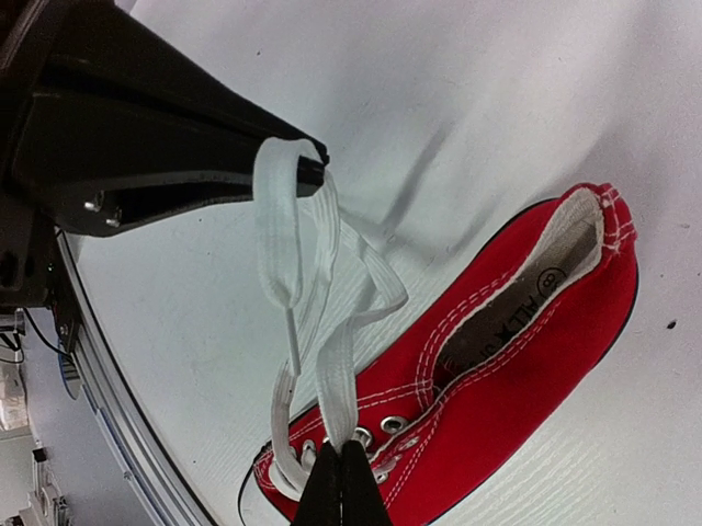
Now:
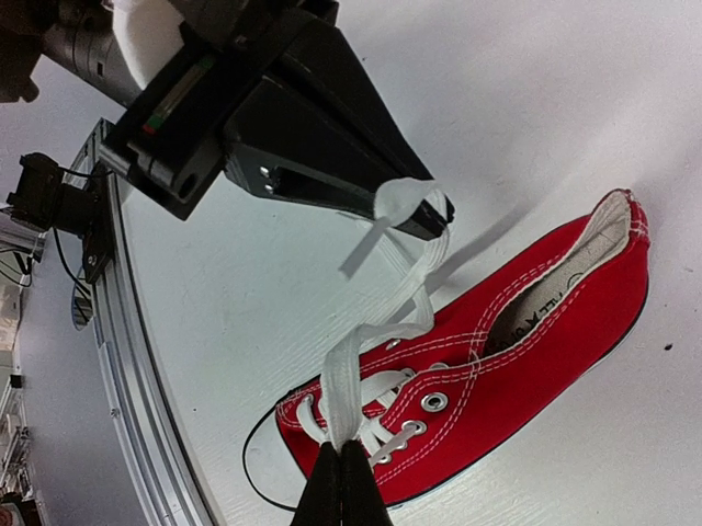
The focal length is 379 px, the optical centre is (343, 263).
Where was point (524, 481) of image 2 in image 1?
[529, 493]
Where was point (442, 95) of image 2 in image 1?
[349, 73]
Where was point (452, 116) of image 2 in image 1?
[365, 96]
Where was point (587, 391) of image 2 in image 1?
[582, 392]
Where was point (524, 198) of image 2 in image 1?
[468, 178]
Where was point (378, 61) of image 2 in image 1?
[274, 51]
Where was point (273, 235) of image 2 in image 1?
[213, 274]
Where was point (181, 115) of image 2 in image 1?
out of view
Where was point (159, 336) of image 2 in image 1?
[143, 394]
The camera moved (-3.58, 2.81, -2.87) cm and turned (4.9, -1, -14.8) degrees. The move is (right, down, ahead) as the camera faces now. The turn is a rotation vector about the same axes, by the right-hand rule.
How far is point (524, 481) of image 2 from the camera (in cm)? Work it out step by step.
Match in image 1: (529, 493)
Lens distortion: too large to triangulate
Depth ≈ 16.1 cm
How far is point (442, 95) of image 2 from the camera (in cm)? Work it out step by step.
Match in image 1: (349, 73)
Lens distortion: too large to triangulate
Depth ≈ 24.0 cm
